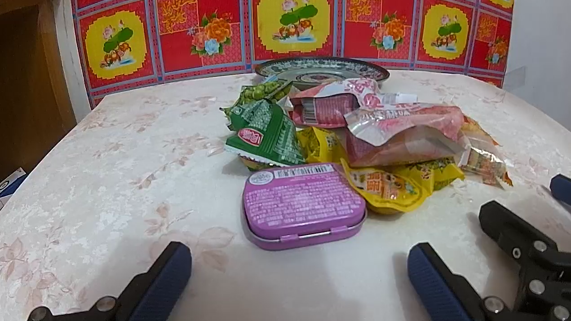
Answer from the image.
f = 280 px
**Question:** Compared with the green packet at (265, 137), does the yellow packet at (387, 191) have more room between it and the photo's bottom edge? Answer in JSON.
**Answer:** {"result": "no"}

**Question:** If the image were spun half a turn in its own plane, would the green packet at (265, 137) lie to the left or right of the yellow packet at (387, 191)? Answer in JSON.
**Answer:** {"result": "right"}

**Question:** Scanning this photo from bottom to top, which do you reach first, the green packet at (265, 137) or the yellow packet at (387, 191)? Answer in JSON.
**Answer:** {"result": "the yellow packet"}

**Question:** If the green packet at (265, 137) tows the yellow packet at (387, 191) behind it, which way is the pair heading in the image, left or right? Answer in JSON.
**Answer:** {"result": "left"}

